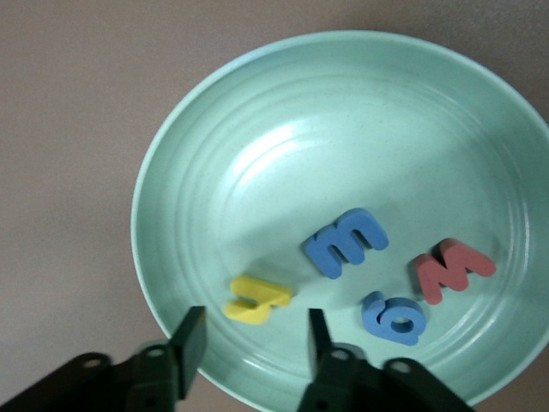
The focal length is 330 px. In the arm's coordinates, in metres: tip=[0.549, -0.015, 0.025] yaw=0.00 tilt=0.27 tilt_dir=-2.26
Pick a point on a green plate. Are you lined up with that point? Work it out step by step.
Green plate: at (317, 126)
Going straight down, the gripper lands at: (264, 313)
Gap right in the picture ≈ 0.027 m
Gap up in the picture ≈ 0.098 m
Picture right, in the arm's axes = (cos(yaw), sin(yaw)) = (cos(0.00), sin(0.00)) = (1.000, 0.000)
Picture up, in the arm's axes = (-sin(yaw), cos(yaw)) = (0.000, 1.000)
Move = gap right · picture right + gap up · picture up = 0.027 · (1.000, 0.000) + 0.098 · (0.000, 1.000) = (0.027, 0.098) m
Goal = tip + move = (0.549, -0.015) + (0.027, 0.098) = (0.576, 0.083) m
Length of the move = √(0.027² + 0.098²) = 0.102 m
Lined up (within 0.02 m)? 0.102 ≥ 0.02, so no
